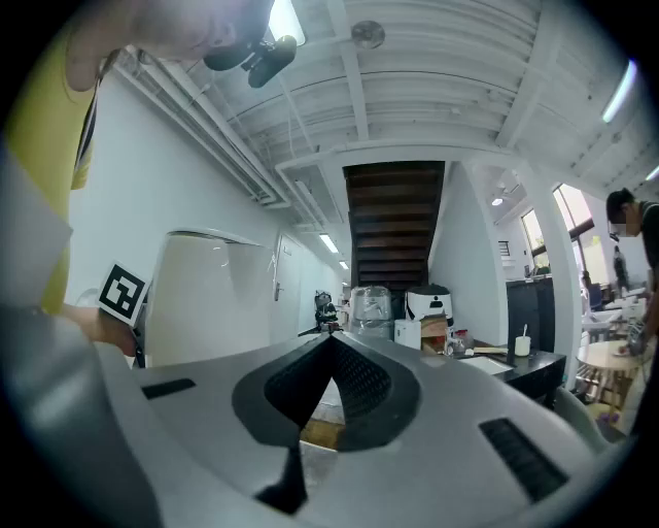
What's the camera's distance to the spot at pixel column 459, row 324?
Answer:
Around 146.7 cm
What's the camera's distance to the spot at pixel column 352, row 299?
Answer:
Around 208.3 cm
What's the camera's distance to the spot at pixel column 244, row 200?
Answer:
Around 204.6 cm
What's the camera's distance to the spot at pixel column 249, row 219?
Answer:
Around 214.8 cm
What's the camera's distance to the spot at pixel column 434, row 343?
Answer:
Around 132.1 cm
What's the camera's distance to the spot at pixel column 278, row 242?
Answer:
Around 282.0 cm
